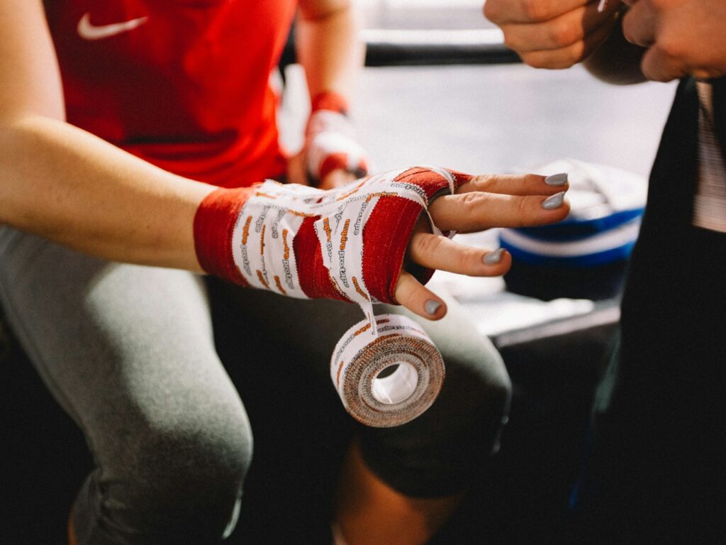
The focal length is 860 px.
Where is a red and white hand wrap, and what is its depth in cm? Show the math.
Pixel: (320, 234)
Endpoints: (198, 249), (468, 177)
Span in pixels = √((468 - 198)² + (249 - 177)²) = 279 px
Actual span ≈ 15.4 cm
Depth = focal length · actual span / span in pixels = 860 · 15.4 / 279 = 47.5 cm
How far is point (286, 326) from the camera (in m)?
0.618
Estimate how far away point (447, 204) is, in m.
0.455
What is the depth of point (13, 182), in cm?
51.4
